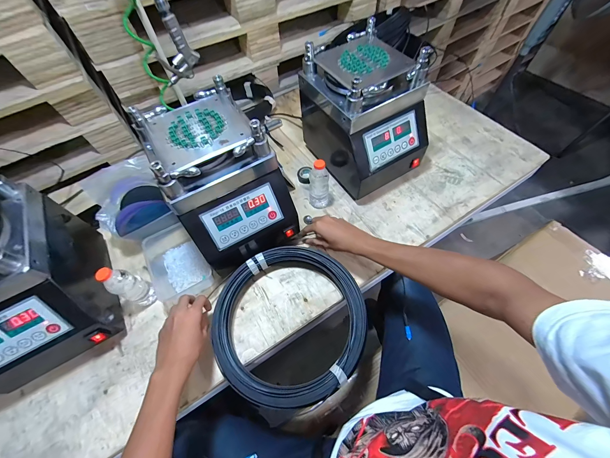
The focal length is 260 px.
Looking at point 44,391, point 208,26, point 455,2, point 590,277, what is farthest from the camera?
point 455,2

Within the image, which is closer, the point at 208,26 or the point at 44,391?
the point at 44,391

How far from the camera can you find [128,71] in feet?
2.50

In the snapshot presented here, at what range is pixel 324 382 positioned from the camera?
1.532 ft

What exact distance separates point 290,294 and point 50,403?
51.7cm

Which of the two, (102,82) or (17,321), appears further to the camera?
(102,82)

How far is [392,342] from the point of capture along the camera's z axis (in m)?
0.58

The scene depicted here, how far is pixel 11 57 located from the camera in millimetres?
631

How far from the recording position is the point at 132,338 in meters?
0.57

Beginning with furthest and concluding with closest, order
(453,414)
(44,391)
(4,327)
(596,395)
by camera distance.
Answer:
1. (44,391)
2. (4,327)
3. (453,414)
4. (596,395)

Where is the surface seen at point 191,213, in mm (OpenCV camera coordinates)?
(-216, -29, 488)

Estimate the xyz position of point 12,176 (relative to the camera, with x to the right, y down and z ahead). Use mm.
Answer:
(-941, -167, 824)

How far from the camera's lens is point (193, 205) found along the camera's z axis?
1.578 ft

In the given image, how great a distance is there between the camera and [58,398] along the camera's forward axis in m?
0.51

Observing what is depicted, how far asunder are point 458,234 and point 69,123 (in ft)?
5.98

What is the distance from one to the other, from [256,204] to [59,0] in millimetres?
692

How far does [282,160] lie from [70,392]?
0.74m

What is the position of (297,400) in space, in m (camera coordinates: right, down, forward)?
(-0.014, 0.301, 0.450)

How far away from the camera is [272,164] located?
521mm

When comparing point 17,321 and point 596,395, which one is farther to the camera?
point 17,321

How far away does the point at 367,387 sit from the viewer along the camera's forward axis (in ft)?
2.02

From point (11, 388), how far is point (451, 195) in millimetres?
1068
